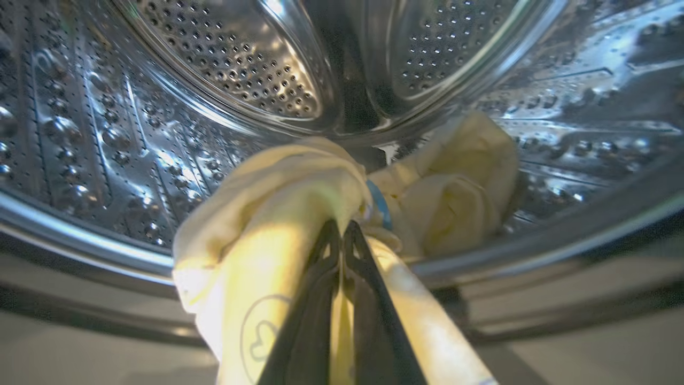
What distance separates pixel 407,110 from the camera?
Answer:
Around 35.0 cm.
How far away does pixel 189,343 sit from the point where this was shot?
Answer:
Around 12.9 cm.
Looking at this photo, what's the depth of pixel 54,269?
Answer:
Around 11.5 cm.
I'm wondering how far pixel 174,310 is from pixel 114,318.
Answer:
Around 2.6 cm.
